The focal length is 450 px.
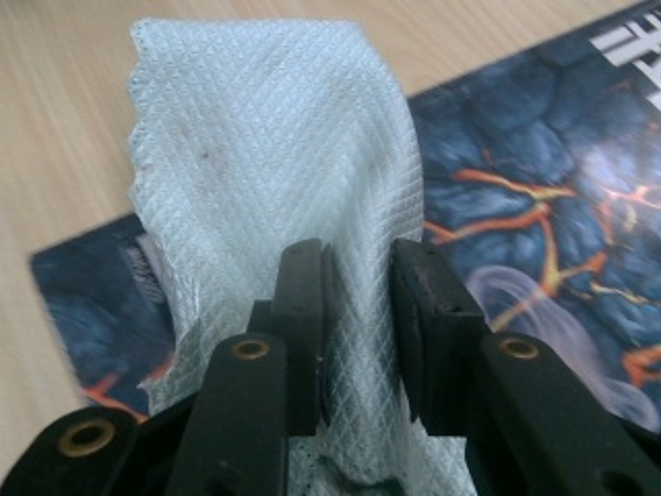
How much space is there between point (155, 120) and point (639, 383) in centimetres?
14.1

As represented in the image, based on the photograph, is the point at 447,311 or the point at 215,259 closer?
the point at 447,311

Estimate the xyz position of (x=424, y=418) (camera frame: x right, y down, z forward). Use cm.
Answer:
(1.6, 2.8, 7.5)

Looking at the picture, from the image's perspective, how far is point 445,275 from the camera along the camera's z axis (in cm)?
8.2

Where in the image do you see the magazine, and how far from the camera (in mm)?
[579, 238], 139 mm

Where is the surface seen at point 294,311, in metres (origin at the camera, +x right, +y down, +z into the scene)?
(-0.006, 0.010, 0.071)

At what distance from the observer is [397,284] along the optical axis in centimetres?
8.6

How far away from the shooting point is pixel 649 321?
0.430 ft

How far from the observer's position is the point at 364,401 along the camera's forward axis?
81 mm

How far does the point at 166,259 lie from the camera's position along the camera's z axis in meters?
0.093

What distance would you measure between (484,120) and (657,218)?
6.4 centimetres

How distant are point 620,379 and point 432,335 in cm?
8.2

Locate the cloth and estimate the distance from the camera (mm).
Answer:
[277, 164], 104 mm

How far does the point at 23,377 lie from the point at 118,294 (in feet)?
0.096

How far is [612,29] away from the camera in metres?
0.185

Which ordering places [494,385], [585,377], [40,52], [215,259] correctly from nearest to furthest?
[494,385], [215,259], [585,377], [40,52]

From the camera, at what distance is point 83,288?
0.352ft

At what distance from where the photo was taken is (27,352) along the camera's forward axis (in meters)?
0.107

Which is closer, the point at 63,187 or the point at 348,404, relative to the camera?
the point at 348,404
